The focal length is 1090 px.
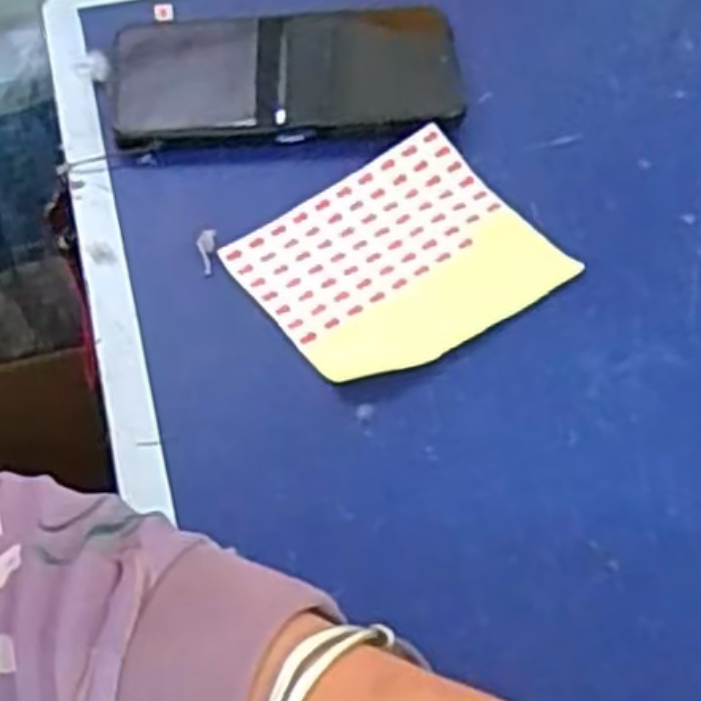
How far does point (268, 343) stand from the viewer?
456 mm

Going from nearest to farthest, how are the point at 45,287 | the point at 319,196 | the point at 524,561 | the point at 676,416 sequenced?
the point at 524,561 < the point at 676,416 < the point at 319,196 < the point at 45,287

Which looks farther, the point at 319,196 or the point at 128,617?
the point at 319,196

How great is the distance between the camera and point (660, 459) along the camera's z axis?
433 millimetres

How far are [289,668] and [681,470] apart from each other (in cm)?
19.7

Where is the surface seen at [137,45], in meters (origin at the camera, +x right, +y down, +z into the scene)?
(-0.107, -0.153, 0.542)

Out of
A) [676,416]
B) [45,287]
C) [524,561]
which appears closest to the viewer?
[524,561]

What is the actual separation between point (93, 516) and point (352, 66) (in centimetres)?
30.3

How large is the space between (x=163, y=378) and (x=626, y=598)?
0.639 ft

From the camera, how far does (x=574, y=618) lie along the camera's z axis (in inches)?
15.56

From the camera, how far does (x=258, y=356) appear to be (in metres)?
0.452

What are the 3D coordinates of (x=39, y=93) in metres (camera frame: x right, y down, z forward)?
(-0.169, -0.140, 0.579)

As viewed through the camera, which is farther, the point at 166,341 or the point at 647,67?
the point at 647,67

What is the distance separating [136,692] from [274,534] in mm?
114

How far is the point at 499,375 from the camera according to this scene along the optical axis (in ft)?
1.482

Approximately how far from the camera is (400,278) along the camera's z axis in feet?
1.570

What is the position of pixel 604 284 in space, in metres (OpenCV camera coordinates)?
(0.104, -0.027, 0.480)

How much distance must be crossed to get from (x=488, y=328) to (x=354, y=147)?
113 millimetres

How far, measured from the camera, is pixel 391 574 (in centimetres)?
40.2

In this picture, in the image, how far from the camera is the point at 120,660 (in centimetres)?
30.5

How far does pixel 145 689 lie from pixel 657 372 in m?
0.253

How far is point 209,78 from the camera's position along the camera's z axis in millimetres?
554
